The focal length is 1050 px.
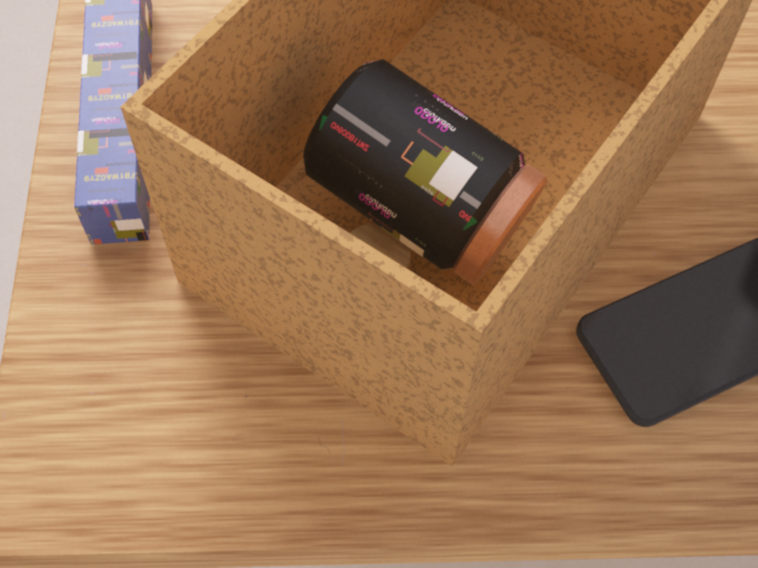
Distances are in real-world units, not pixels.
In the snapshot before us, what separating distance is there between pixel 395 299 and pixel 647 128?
0.544 ft

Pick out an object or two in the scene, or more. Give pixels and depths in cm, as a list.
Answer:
- box [102,124]: 64.1 cm

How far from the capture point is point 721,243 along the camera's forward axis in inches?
25.80

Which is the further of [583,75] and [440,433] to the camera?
[583,75]

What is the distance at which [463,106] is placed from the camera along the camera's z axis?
0.70 metres

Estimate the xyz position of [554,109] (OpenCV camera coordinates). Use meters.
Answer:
(0.117, -0.117, 0.701)

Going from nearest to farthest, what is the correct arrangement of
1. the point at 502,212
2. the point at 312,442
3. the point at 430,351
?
the point at 430,351
the point at 502,212
the point at 312,442

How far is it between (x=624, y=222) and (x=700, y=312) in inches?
2.96

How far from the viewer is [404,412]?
56.5cm

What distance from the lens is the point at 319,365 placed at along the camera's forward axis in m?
0.59

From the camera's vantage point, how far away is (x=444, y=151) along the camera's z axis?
1.825 ft

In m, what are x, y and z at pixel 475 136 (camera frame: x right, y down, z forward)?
(0.052, -0.080, 0.566)

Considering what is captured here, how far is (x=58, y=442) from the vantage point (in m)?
0.59

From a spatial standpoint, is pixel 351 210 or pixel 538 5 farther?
pixel 538 5

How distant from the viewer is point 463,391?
0.49 metres

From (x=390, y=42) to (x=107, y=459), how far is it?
32.5 centimetres

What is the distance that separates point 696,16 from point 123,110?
350 millimetres

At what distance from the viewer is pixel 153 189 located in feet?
1.79
